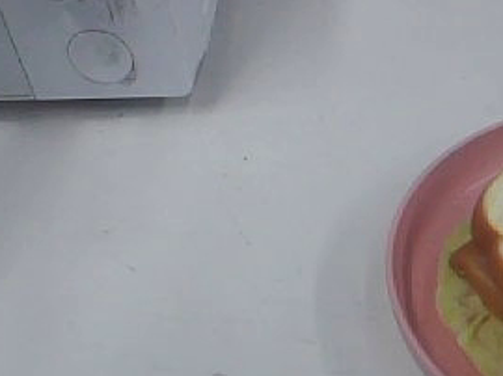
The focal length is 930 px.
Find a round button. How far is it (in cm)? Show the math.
Position in the image: (101, 54)
Edges: (69, 56), (133, 56)
Span in the image = 133 - 69 = 64 px
True span ≈ 3.5 cm
Distance from the camera = focal length · true span / span in the image = 930 · 3.5 / 64 = 50.9 cm
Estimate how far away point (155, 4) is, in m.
0.483
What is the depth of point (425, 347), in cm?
40.6
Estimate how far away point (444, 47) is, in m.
0.566
